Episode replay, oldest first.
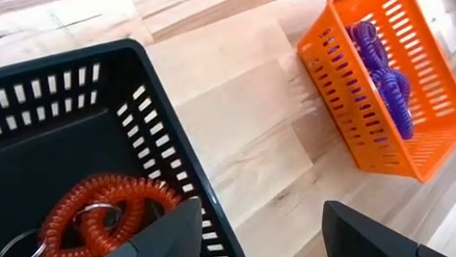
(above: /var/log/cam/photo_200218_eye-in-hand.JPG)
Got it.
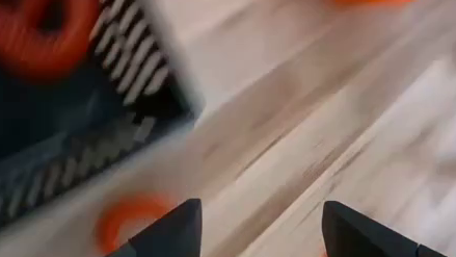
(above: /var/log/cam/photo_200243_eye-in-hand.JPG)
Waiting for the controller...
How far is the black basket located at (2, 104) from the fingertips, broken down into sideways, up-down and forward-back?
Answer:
11.7 cm to the left; 2.7 cm up; 5.3 cm forward
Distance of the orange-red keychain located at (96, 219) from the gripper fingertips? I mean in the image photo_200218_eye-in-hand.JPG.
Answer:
10.8 cm
